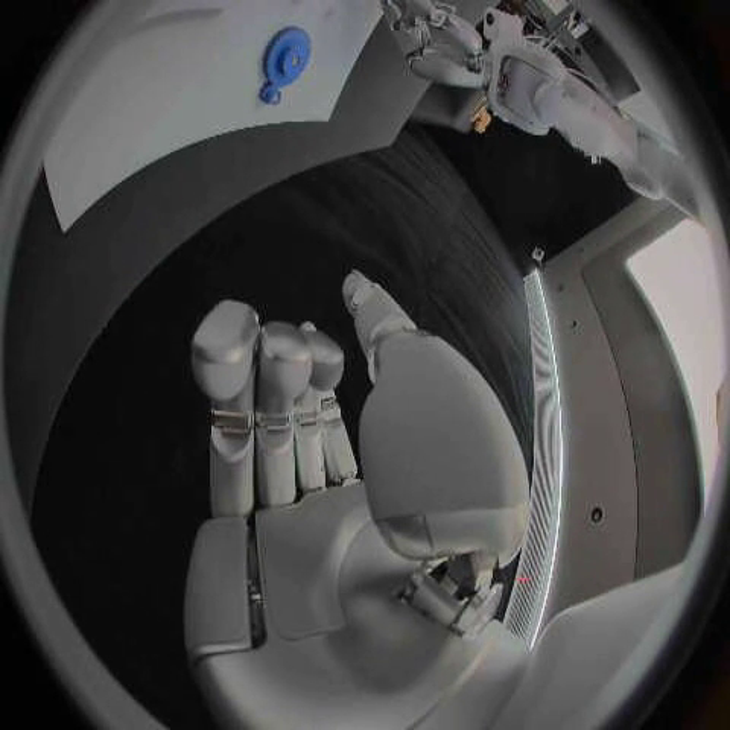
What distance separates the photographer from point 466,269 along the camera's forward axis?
1.241 metres

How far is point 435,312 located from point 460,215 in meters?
1.126

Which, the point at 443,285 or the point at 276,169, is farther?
the point at 443,285

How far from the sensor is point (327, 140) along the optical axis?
0.306 metres

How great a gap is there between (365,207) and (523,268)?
3104 millimetres

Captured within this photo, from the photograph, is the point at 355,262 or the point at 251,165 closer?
the point at 251,165

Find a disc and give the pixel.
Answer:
(286, 63)

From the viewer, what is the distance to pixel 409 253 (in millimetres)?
940

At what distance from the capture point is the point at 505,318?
146.4cm

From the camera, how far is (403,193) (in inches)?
42.27

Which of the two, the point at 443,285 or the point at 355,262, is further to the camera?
the point at 443,285

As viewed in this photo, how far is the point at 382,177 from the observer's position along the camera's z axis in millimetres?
1012

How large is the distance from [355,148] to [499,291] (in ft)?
5.537

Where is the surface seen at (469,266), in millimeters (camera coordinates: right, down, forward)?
(780, -556, 1283)

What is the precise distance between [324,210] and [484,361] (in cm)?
106.6

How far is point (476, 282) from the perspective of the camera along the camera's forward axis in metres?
1.291

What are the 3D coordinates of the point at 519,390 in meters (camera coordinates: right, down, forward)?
(1.251, 0.161, 1.325)

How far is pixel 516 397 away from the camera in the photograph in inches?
49.86
